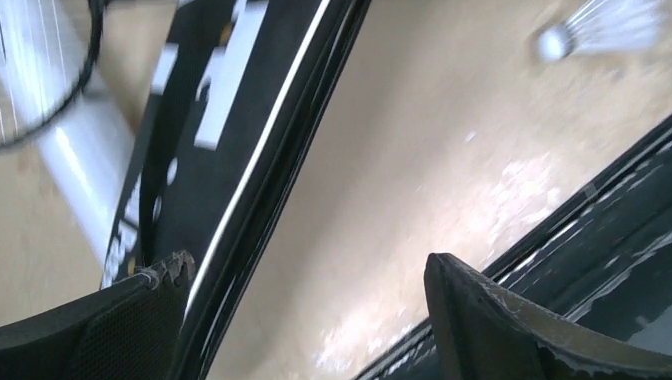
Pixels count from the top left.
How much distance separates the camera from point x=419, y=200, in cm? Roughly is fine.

Depth: 37 centimeters.

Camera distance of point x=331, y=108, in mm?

Roughly 363 millimeters.

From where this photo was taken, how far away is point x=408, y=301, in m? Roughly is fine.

The depth is 0.37 meters.

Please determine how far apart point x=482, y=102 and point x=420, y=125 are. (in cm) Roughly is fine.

Somewhere around 6 centimeters.

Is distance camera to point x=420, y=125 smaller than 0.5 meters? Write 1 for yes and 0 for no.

1

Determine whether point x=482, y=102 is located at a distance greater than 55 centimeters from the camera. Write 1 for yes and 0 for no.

0

